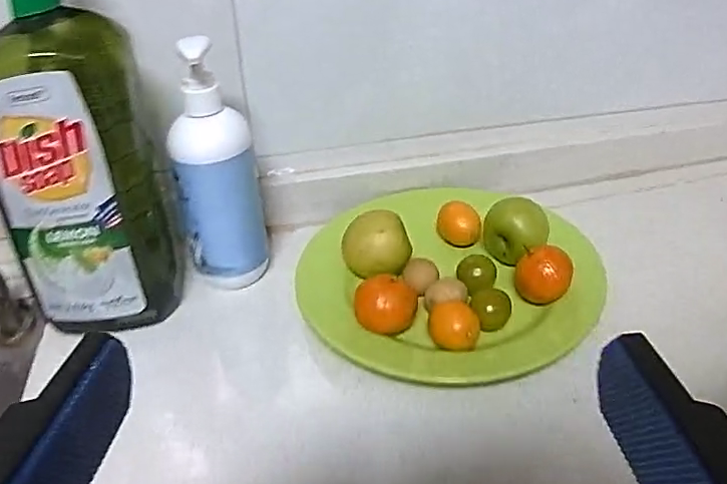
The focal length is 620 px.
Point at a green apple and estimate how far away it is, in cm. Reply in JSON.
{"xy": [512, 227], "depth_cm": 43.5}
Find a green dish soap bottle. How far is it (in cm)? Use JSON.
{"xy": [67, 150], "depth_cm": 34.1}
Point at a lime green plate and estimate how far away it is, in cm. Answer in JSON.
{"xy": [540, 336], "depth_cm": 37.2}
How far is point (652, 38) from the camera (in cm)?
52.8
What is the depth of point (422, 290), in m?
0.415
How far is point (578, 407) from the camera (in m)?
0.333
